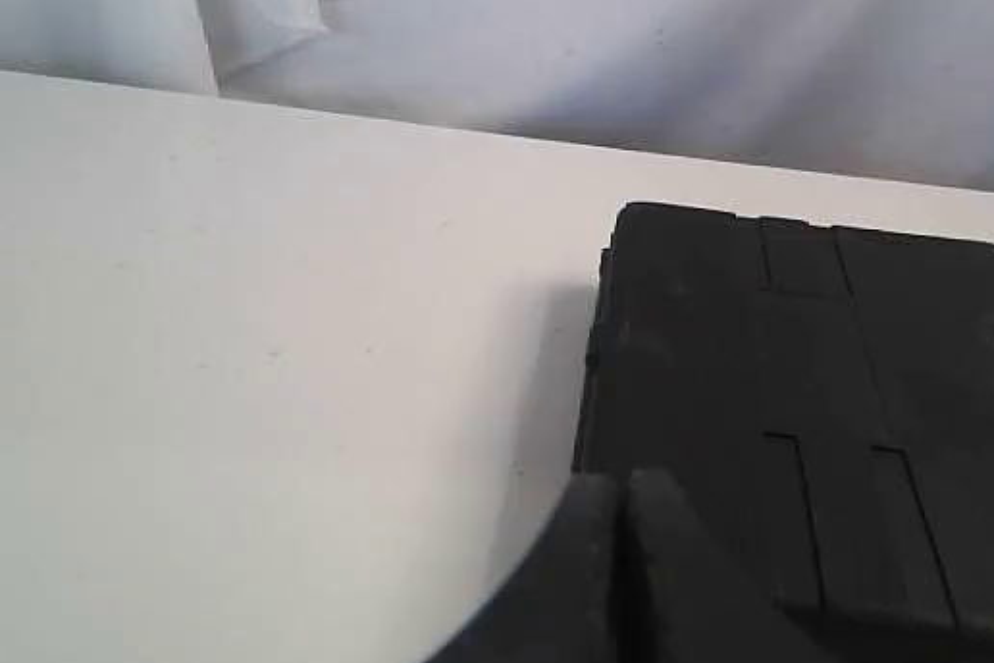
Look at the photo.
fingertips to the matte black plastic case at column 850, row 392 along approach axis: 22.2cm
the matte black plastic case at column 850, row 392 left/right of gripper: right
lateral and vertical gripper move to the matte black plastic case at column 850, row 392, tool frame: right by 8.7cm, then down by 7.6cm
